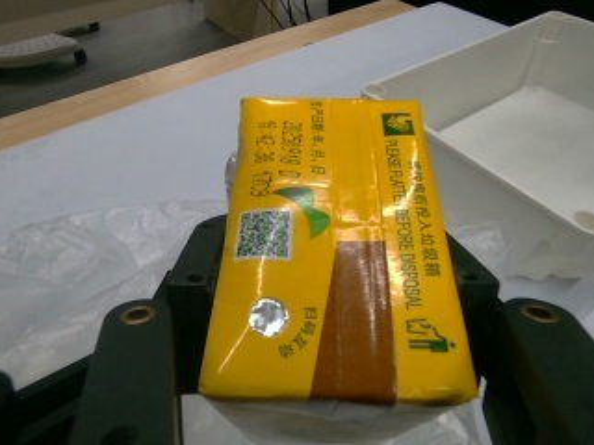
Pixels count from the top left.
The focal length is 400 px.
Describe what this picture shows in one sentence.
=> A yellow and brown carton is held between two black gripper fingers above a table with clear plastic and a white bin on it.
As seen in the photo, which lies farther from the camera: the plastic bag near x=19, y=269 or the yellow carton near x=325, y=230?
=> The plastic bag is the farther one.
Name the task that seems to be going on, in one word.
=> Grasping
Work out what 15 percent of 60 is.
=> It is 9.
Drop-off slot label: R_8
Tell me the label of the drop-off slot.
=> The drop-off slot is labelled R_8.
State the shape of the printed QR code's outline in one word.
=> Square
